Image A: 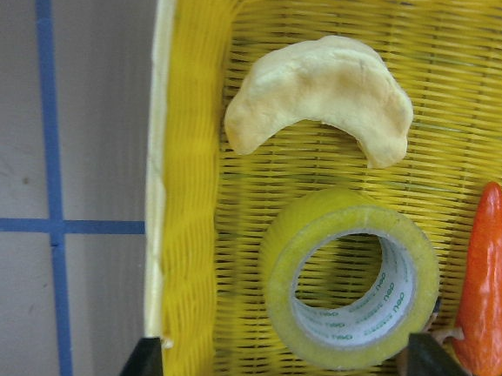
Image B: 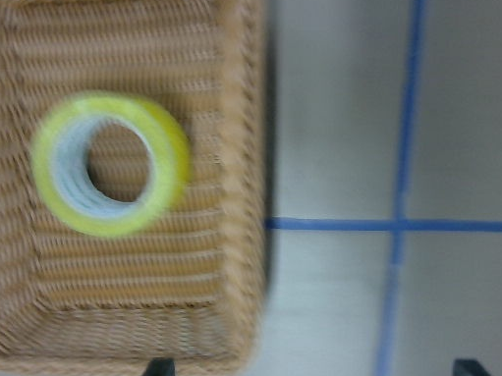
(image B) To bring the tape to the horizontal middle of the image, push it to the right.
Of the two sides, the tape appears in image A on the right.
